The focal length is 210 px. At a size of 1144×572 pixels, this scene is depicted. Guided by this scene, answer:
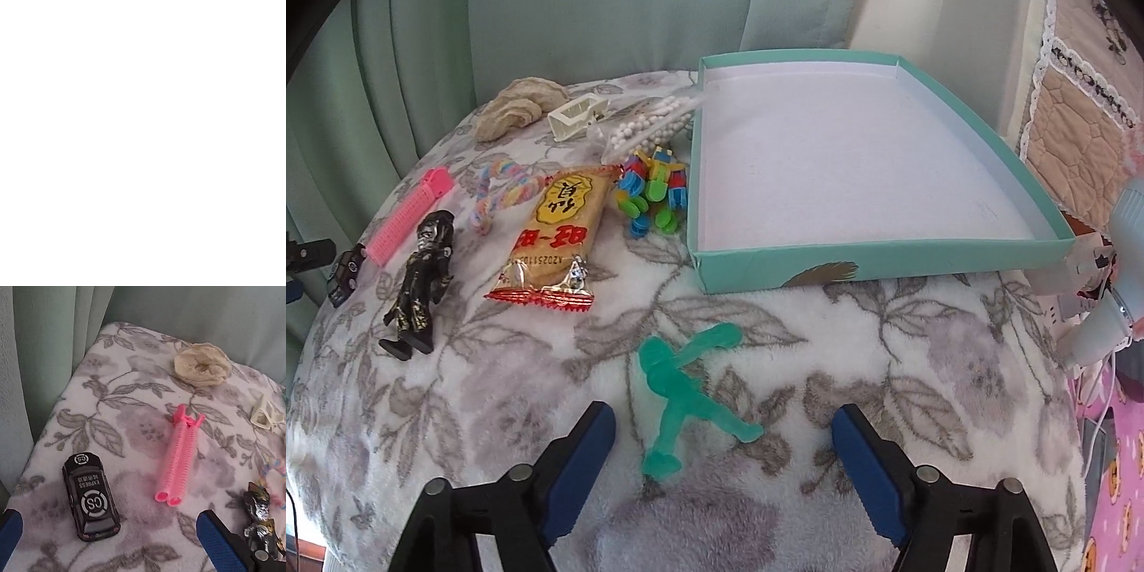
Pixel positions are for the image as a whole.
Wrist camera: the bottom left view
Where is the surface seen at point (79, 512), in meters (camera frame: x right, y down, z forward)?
(-0.042, 0.056, 0.126)

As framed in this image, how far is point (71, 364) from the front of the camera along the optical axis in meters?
0.232

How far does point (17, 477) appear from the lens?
6.24 inches

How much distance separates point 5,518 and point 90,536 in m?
0.065

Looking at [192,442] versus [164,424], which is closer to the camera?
[192,442]

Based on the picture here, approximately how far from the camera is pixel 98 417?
211 mm

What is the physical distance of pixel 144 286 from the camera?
11.96 inches

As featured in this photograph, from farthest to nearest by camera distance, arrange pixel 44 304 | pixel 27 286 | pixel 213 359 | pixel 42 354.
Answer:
pixel 213 359 > pixel 42 354 > pixel 44 304 > pixel 27 286

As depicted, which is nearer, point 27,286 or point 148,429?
point 27,286

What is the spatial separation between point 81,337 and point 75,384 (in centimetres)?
7.0

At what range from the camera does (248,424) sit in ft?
0.900

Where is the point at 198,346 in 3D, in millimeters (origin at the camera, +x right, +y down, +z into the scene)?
(87, -125, 289)

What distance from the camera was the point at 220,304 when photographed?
0.307 m

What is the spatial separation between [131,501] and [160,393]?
0.485 feet

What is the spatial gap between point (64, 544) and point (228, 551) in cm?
11.4

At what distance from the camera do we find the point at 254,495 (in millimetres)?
168

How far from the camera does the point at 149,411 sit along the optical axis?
0.234 m

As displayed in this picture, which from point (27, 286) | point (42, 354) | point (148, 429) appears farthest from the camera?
point (148, 429)

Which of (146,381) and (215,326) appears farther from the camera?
(215,326)

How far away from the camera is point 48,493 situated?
0.147m

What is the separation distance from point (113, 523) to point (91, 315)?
26.5 centimetres

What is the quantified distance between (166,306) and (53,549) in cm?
39.5

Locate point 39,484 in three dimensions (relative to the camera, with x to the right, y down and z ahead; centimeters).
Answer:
(-8.5, 4.5, 15.0)
